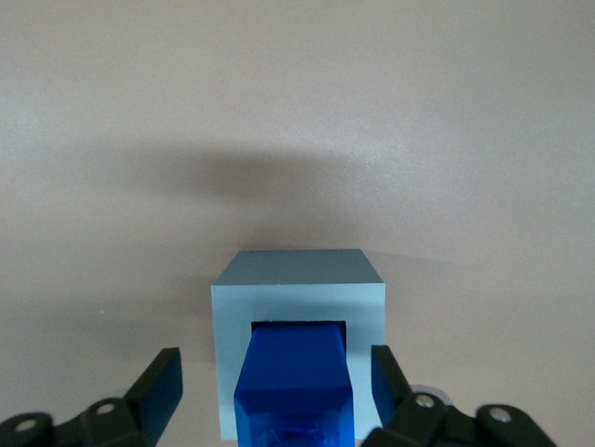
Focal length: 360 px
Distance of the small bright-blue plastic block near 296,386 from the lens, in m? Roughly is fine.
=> 0.13 meters
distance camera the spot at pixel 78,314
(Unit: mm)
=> 269 millimeters
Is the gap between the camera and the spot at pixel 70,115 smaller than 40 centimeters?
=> yep
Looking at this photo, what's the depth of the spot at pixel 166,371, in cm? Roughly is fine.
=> 13 centimeters
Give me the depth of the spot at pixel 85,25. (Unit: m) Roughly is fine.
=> 0.24 meters
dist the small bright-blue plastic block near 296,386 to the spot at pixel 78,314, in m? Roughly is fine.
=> 0.22 meters
